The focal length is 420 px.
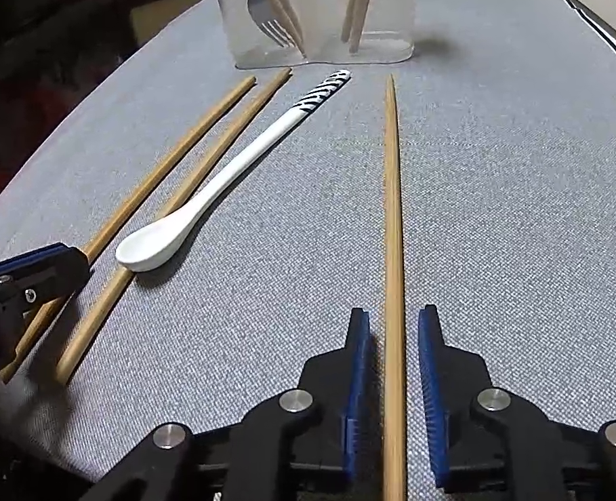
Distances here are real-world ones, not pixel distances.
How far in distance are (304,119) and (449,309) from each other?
0.14 metres

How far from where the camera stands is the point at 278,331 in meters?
0.14

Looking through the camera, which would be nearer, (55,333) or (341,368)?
(341,368)

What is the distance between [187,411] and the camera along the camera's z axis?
12.5 centimetres

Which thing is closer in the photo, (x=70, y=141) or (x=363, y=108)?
(x=363, y=108)

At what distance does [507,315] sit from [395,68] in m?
0.20

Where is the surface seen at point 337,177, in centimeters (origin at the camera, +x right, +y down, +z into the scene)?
(1.3, -3.3, 18.8)

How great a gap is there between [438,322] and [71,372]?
13.8cm

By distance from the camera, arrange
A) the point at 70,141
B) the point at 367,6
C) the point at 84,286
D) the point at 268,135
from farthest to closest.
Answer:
the point at 70,141
the point at 367,6
the point at 268,135
the point at 84,286

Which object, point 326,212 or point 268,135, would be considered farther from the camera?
point 268,135

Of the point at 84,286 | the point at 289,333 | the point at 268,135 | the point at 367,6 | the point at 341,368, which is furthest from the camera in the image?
the point at 367,6

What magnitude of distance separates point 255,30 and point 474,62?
0.16 metres

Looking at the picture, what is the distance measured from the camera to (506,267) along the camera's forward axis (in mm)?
136

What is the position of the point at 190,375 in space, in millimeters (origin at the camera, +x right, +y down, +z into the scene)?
(-41, 42, 134)

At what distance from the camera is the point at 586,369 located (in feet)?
0.34

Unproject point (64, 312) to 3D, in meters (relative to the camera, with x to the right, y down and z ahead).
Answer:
(-0.111, 0.029, 0.163)

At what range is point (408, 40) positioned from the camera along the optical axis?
0.26m

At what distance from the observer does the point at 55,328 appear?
0.518 feet

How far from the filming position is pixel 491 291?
0.13 meters

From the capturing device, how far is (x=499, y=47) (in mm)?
260

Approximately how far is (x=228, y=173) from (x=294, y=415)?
140 mm

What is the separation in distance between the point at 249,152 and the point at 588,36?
294mm

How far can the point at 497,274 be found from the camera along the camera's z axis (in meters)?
0.14
